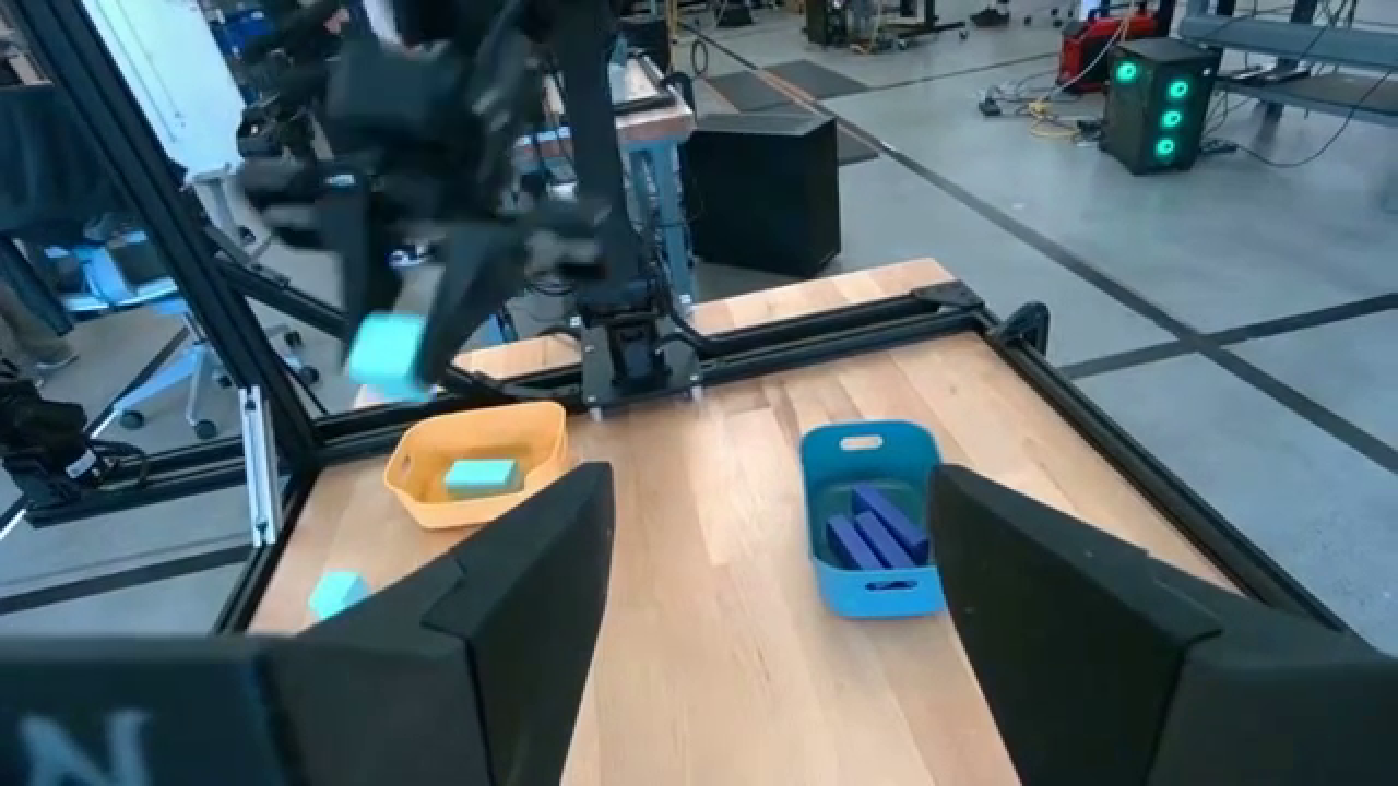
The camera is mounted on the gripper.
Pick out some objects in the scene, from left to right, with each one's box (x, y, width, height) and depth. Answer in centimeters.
- blue chair: [46, 229, 273, 210], 218.7 cm
- orange plastic basket: [384, 402, 186, 126], 65.8 cm
- black computer tower: [686, 114, 155, 163], 260.1 cm
- blue plastic basket: [799, 421, 147, 197], 57.5 cm
- purple block: [826, 515, 56, 55], 51.4 cm
- purple block: [852, 485, 79, 80], 50.8 cm
- purple block: [854, 513, 61, 55], 50.4 cm
- black computer tower: [1101, 37, 118, 138], 309.3 cm

